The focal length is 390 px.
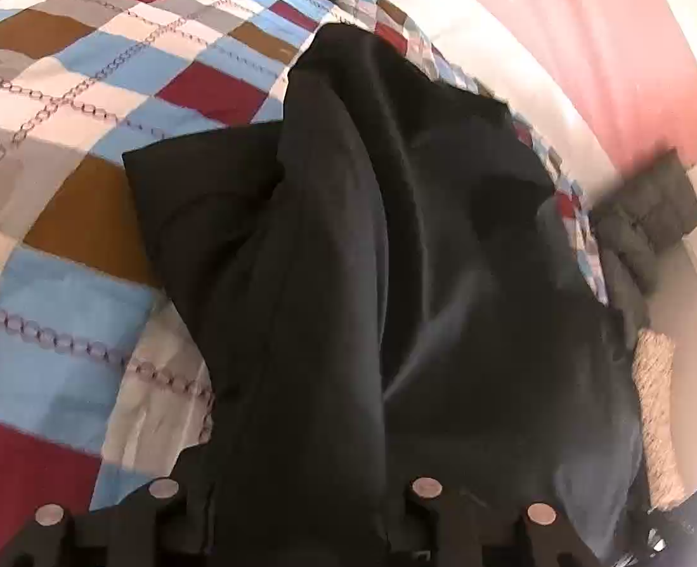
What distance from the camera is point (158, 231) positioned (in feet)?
0.534

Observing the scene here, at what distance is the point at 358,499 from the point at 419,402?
115 millimetres

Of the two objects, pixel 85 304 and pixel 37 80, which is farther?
pixel 37 80

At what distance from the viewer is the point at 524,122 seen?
2.989 ft

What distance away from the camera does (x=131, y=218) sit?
17.1cm

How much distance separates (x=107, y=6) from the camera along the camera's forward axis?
0.228 metres

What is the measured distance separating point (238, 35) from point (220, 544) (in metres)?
0.415

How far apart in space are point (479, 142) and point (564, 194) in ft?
2.875

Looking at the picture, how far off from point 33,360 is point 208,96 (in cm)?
22.3

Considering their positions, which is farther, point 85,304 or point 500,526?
point 85,304

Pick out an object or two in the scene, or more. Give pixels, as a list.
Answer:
- black garment [361, 256]

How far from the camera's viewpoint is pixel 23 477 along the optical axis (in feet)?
0.296

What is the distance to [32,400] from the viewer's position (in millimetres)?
106

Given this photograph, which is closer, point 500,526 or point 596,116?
point 500,526

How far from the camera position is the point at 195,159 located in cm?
17.1

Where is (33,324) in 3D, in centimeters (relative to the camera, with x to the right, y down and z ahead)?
(-12.4, 1.4, 11.7)

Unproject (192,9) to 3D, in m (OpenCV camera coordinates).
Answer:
(-0.146, -0.286, 0.305)

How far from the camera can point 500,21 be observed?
27.41 inches
